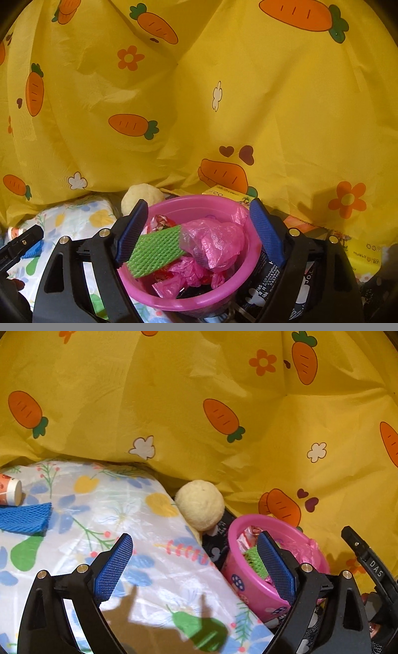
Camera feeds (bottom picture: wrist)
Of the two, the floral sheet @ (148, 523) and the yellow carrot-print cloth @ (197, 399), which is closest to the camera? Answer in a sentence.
The floral sheet is the nearer one.
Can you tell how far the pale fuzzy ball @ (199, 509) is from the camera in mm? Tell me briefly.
417 mm or so.
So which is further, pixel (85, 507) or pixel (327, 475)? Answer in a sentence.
It would be pixel (327, 475).
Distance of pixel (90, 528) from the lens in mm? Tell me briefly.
Roughly 240 mm from the viewpoint.
